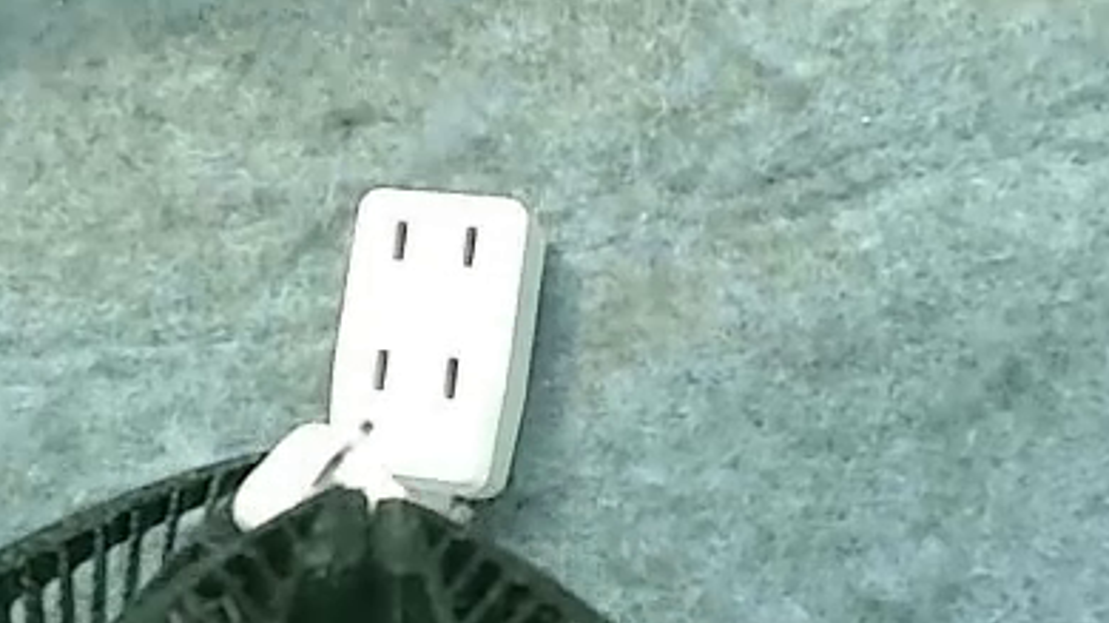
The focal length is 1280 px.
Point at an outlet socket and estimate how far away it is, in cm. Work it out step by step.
Position in the image: (439, 334)
Opposite edges: (340, 328), (531, 358)
Apparent size = √((531 − 340)² + (358 − 328)²) = 193 px
Physical size ≈ 3.2 cm
Distance = focal length × physical size / apparent size = 1280 × 3.2 / 193 = 21.2 cm
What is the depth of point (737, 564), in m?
0.217
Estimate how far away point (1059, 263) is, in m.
0.220
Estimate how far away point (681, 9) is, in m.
0.236
